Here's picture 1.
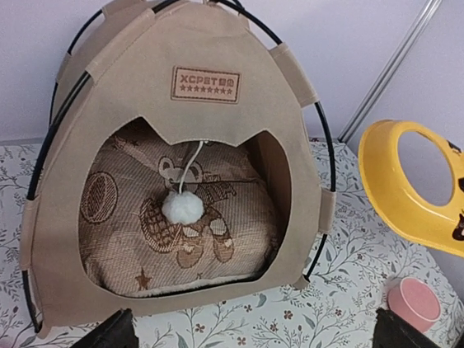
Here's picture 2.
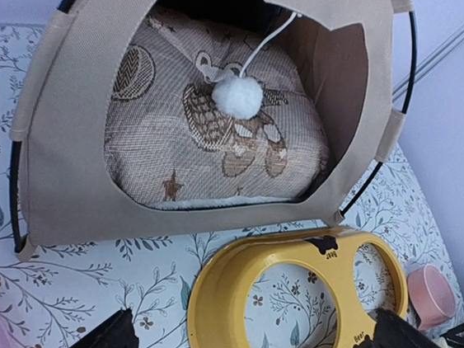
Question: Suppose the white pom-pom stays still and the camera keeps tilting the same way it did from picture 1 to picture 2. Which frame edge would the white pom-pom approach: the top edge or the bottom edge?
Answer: The top edge.

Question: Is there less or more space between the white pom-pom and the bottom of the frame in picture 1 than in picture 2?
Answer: Less.

